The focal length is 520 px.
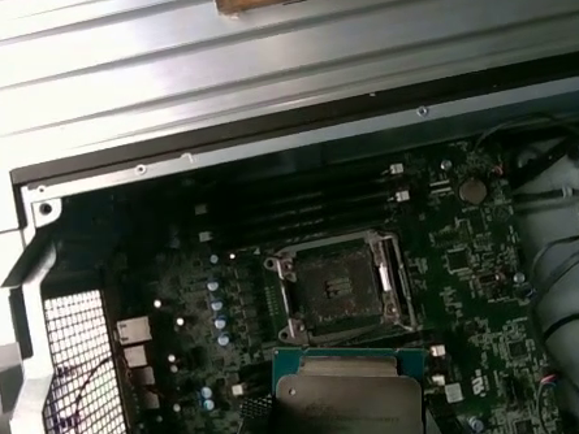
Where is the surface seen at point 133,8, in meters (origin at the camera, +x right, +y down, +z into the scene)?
(-0.131, -0.175, 0.438)

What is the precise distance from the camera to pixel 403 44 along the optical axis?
41.5 centimetres

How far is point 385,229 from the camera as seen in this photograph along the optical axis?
38.8cm

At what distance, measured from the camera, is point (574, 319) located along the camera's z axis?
379 mm

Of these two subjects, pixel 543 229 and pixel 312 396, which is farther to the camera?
pixel 543 229

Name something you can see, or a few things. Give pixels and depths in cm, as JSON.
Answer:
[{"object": "open socket", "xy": [340, 290], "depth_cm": 38.8}]

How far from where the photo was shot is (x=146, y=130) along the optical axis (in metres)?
0.43

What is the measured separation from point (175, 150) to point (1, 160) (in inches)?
10.37

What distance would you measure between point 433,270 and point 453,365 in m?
0.07

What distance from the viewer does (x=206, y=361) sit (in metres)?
0.40

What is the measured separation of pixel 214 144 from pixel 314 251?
16.3 centimetres

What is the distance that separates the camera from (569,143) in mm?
385

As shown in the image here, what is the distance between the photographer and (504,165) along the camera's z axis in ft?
1.26

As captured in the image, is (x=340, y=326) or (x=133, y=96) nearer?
(x=340, y=326)

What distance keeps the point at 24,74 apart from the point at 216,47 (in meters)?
0.17

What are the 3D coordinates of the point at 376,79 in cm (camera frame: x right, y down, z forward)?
(7.1, -11.2, 41.6)

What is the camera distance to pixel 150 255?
40.1 cm

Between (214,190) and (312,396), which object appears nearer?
(312,396)
